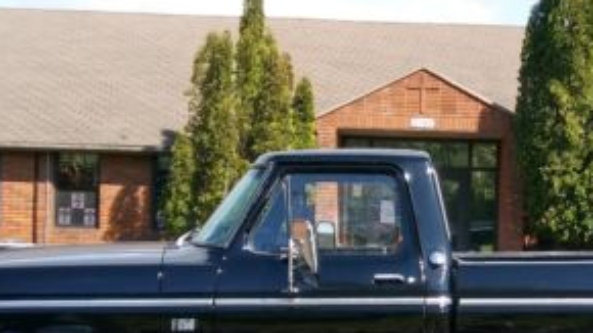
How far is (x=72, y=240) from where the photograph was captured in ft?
85.0

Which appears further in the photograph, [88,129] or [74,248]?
[88,129]

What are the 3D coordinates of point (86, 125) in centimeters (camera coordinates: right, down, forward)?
(-425, -82, 2567)

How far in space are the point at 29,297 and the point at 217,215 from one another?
1204mm

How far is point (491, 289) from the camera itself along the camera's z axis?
6851 mm

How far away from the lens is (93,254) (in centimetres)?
751

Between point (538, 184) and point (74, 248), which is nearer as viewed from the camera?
point (74, 248)

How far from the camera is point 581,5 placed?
21.9 m

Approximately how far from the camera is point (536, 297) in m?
6.83

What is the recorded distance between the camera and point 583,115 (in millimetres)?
21717

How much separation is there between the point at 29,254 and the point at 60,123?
60.5ft

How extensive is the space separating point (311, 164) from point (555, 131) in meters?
15.2

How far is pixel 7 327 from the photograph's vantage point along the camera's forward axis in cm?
709

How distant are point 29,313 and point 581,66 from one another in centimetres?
1623

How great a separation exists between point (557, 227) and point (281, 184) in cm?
1534

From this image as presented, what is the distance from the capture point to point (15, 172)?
25904mm

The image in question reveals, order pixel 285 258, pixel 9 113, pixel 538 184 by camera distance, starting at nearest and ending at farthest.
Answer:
pixel 285 258, pixel 538 184, pixel 9 113

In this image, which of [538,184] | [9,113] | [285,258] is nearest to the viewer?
[285,258]

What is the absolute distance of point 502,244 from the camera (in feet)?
79.5

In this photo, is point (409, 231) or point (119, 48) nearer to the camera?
point (409, 231)

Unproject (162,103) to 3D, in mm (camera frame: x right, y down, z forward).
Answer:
(-2832, -1343, 26683)

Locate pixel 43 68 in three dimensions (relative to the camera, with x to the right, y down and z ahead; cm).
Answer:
(-566, -220, 2853)

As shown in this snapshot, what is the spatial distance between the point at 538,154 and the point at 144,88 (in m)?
9.44
